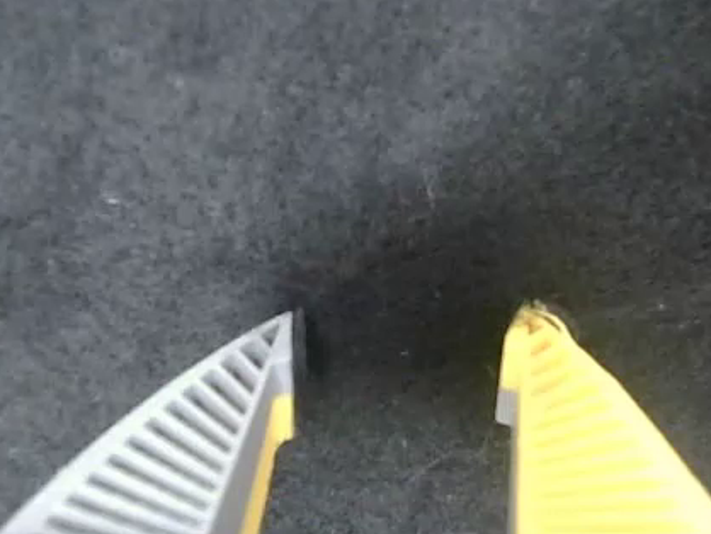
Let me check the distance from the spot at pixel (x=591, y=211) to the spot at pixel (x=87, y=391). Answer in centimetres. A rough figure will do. 8
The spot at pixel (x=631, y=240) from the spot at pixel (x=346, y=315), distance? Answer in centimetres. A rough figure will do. 4
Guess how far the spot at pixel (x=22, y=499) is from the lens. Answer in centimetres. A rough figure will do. 13
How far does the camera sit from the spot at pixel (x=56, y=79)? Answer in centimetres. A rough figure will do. 10
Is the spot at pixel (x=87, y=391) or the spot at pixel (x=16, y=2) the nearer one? spot at pixel (x=16, y=2)
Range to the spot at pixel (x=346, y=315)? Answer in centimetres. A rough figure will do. 12
